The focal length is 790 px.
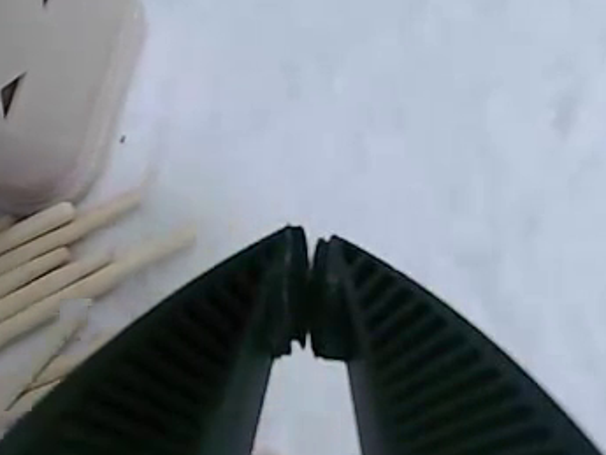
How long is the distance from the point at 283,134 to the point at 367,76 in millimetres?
28

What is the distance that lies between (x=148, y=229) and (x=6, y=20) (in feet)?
0.232

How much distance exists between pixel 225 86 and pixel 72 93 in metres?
0.042

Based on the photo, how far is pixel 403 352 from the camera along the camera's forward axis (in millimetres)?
107

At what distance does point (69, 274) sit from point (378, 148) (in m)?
0.088

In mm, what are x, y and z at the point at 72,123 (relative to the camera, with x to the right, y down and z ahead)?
(-58, -26, 202)

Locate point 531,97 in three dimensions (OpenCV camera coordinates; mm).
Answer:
(61, -35, 207)

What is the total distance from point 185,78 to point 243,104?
19 mm

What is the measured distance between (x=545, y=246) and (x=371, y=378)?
0.111 meters

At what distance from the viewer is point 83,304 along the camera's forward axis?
0.215m

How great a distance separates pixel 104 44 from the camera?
0.211 meters

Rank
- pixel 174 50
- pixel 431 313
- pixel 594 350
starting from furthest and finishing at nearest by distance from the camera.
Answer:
pixel 174 50, pixel 594 350, pixel 431 313

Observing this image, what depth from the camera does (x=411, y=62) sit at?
8.42 inches

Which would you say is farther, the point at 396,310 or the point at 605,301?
the point at 605,301

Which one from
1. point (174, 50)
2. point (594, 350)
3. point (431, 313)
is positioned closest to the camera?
point (431, 313)

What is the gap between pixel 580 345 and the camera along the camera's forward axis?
19.5cm

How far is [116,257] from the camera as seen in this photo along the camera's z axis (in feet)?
0.712

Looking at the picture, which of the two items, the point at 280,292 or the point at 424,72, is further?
the point at 424,72

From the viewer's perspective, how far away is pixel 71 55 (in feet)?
0.639

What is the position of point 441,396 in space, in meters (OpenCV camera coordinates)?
(0.017, 0.021, 0.099)

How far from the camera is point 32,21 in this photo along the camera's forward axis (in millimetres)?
176

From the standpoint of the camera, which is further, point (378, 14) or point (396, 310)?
point (378, 14)

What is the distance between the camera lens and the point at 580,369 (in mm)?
194
